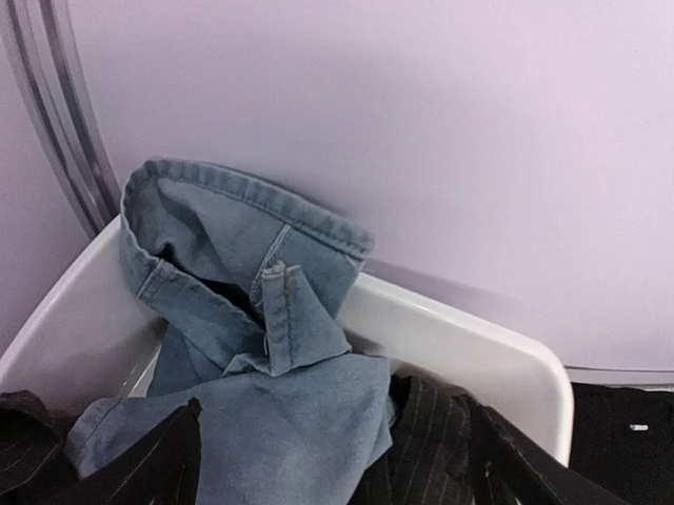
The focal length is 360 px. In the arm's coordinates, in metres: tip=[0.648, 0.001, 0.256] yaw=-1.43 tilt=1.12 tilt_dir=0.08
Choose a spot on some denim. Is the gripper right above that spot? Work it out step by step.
Denim: at (249, 268)
Where the gripper would land: (309, 459)
Error right in the picture ~ -0.042 m
Error up in the picture ~ 0.099 m
Picture right, in the arm's axes = (cos(yaw), sin(yaw)) = (cos(-1.43), sin(-1.43)) = (0.140, -0.990)
Picture up, in the arm's axes = (-sin(yaw), cos(yaw)) = (0.990, 0.140)
Move = error right * picture right + error up * picture up = -0.042 * (0.140, -0.990) + 0.099 * (0.990, 0.140) = (0.092, 0.055) m
New position = tip + move = (0.648, 0.001) + (0.092, 0.055) = (0.740, 0.056) m
Length of the move = sqrt(0.092**2 + 0.055**2) = 0.107 m
Lined up (within 0.02 m)? 0.107 >= 0.02, so no
